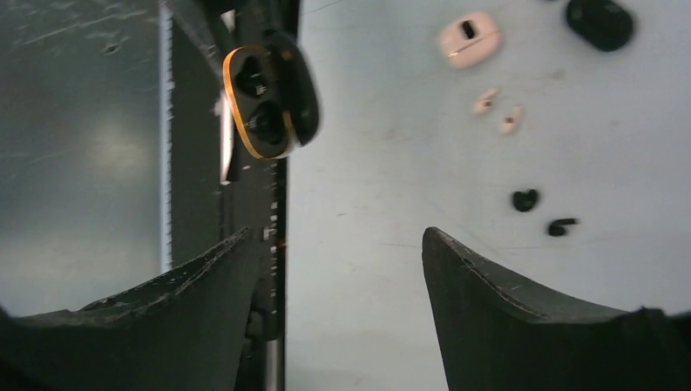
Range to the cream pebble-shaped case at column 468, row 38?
0.348 m
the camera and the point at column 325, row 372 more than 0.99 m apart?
Nope
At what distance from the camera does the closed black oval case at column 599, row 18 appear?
0.338 m
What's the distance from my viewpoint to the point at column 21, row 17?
0.415 m
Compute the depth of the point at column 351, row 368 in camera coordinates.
0.396 m
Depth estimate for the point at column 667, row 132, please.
0.356 m
